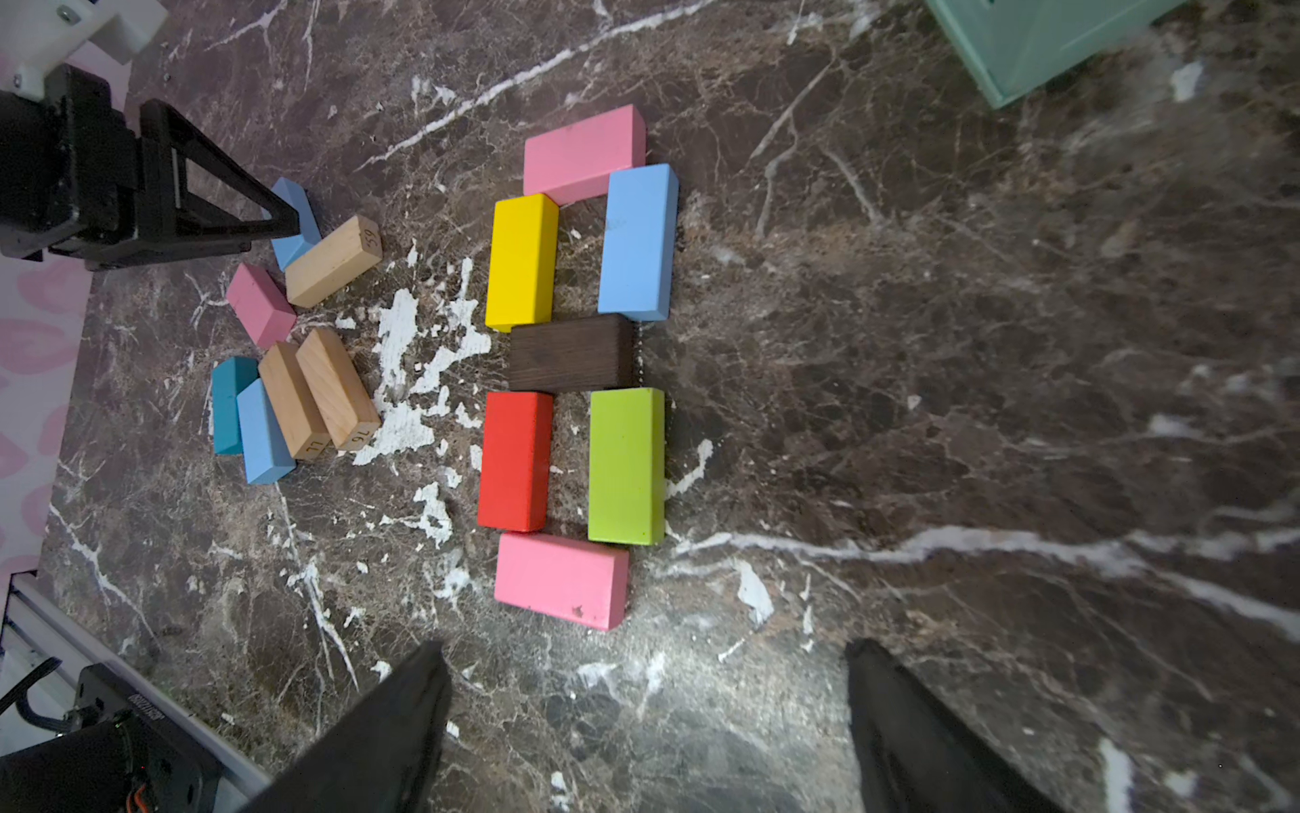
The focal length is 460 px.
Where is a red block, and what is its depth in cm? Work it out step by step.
Pixel: (516, 425)
Opposite edges: (482, 458), (549, 463)
Apparent size = sqrt((549 - 482)^2 + (463 - 458)^2) = 67 px
Actual size: about 3.3 cm
Distance = focal length * actual size / apparent size = 460 * 3.3 / 67 = 22.7 cm
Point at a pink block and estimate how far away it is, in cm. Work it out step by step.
Pixel: (571, 159)
Opposite edges: (524, 180), (645, 140)
Apparent size = sqrt((645 - 524)^2 + (180 - 140)^2) = 127 px
Actual size: about 6.3 cm
Distance = focal length * actual size / apparent size = 460 * 6.3 / 127 = 22.8 cm
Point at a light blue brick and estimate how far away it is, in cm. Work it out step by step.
Pixel: (638, 210)
Opposite edges: (632, 319), (645, 167)
Apparent size = sqrt((645 - 632)^2 + (319 - 167)^2) = 153 px
Actual size: about 6.2 cm
Distance = focal length * actual size / apparent size = 460 * 6.2 / 153 = 18.6 cm
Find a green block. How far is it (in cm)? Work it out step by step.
Pixel: (625, 492)
Opposite edges: (589, 465), (663, 466)
Apparent size = sqrt((663 - 589)^2 + (466 - 465)^2) = 74 px
Actual size: about 3.2 cm
Distance = focal length * actual size / apparent size = 460 * 3.2 / 74 = 19.9 cm
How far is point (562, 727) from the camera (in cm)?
20.8
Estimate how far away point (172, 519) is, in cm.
36.4
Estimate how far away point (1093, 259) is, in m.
0.146
